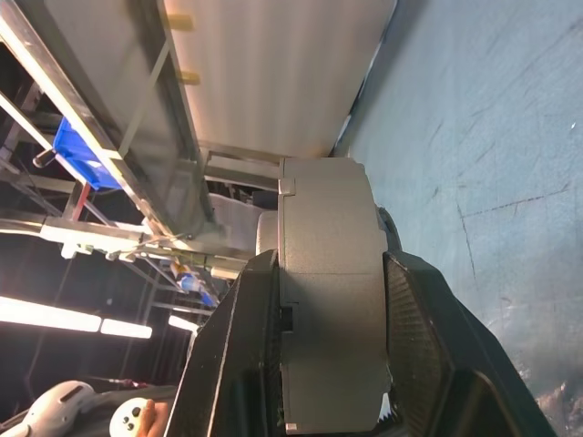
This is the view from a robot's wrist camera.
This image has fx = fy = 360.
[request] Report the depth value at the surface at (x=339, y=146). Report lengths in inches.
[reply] 36.8
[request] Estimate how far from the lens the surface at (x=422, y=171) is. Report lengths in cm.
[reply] 37.3
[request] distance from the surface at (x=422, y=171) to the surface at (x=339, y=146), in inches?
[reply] 22.8
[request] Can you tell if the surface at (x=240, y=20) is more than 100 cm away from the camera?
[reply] no
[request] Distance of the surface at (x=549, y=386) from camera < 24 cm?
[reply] yes
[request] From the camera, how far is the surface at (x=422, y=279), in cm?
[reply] 7.5
